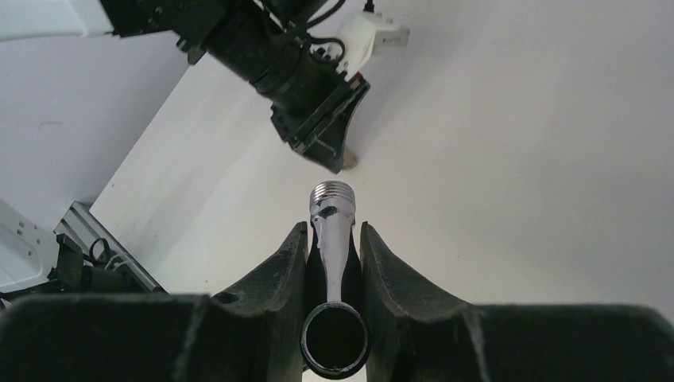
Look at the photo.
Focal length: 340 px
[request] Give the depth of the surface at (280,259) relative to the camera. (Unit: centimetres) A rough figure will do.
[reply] It's 10cm away.
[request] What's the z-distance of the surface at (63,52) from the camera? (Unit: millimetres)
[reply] About 620mm from the camera.
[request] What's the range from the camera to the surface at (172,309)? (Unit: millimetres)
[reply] About 33mm.
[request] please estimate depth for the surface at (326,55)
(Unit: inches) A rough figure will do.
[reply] About 13in.
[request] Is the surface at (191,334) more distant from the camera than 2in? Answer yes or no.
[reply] No.
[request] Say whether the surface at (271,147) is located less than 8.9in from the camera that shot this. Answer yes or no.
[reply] No.
